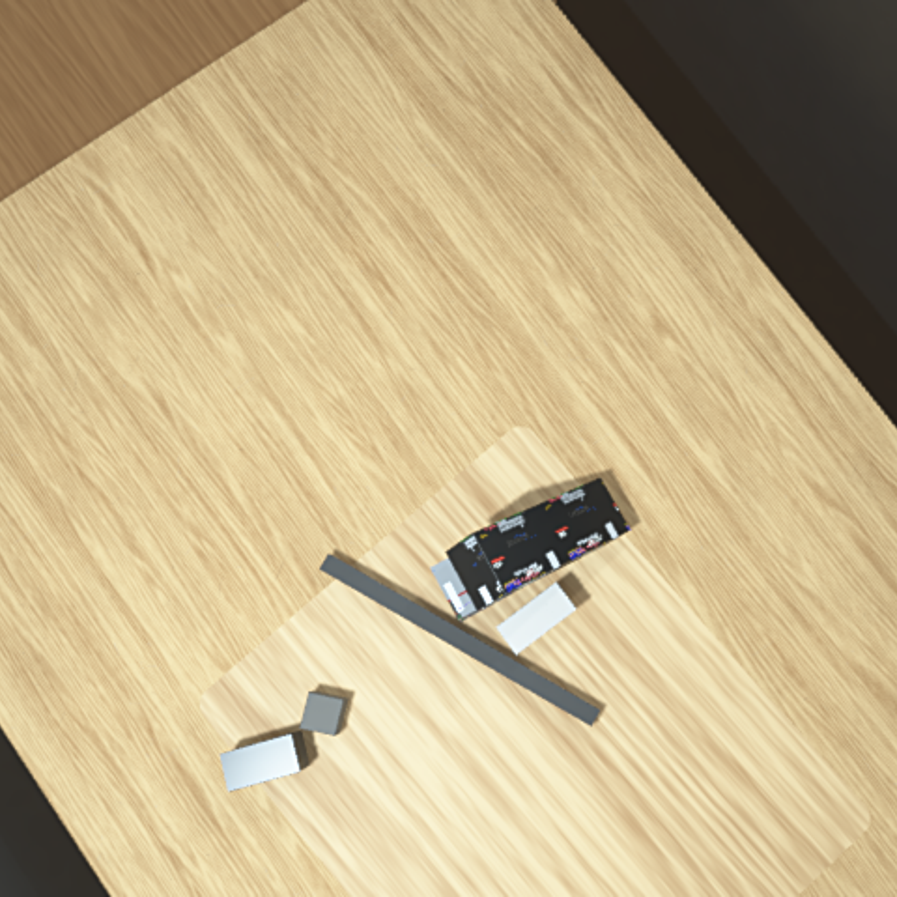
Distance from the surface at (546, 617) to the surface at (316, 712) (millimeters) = 214
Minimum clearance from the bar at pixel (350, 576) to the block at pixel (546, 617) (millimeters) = 5
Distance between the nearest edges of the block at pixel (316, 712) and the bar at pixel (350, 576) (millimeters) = 85
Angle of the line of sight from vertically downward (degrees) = 10
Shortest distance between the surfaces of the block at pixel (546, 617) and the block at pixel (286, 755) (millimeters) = 194
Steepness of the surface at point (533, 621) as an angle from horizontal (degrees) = 0
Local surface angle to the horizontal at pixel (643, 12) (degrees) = 90
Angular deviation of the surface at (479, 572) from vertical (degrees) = 41
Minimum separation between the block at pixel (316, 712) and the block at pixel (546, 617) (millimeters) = 145
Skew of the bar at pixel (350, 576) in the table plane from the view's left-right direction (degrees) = 30
